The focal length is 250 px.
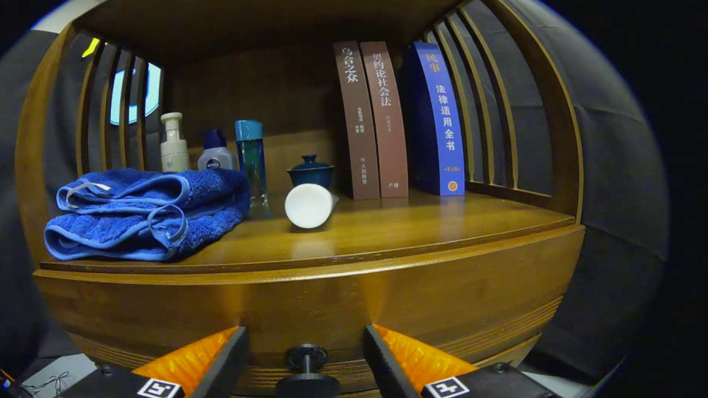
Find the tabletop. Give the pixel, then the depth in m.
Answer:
(425, 222), 0.197 m

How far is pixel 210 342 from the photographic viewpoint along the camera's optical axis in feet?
0.298

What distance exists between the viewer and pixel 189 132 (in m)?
0.432

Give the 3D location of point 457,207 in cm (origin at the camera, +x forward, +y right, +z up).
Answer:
(25.3, 11.1, -0.7)

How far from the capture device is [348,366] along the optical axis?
0.125m

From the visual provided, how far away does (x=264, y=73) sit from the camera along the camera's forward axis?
442 mm

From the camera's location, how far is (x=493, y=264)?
13.8 centimetres

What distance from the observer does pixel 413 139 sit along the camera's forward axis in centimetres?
40.1

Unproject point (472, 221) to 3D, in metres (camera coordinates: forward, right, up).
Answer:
(0.191, 0.098, -0.018)

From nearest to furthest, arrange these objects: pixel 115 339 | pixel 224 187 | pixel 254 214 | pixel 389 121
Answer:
1. pixel 115 339
2. pixel 224 187
3. pixel 254 214
4. pixel 389 121

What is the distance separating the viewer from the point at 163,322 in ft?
0.333

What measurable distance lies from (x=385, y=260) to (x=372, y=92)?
270 millimetres

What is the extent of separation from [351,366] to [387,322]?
0.145ft

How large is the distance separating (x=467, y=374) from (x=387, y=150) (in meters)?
0.304

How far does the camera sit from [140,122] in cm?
31.1

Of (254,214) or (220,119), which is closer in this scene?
(254,214)

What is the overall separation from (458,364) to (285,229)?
0.169m

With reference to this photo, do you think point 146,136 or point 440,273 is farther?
point 146,136
